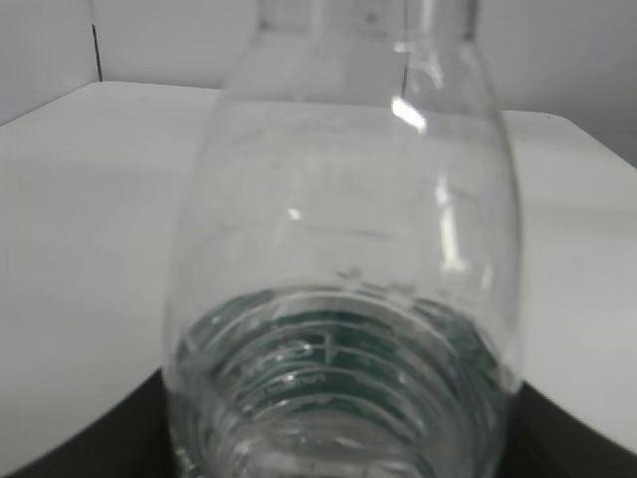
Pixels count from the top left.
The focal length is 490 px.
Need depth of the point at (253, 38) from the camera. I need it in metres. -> 0.615 metres
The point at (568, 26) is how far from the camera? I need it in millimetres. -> 578 millimetres
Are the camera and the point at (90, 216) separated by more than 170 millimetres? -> Yes
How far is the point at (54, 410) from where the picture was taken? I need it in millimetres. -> 193 millimetres
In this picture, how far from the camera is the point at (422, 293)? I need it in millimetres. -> 278 millimetres
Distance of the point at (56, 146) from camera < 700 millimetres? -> Yes
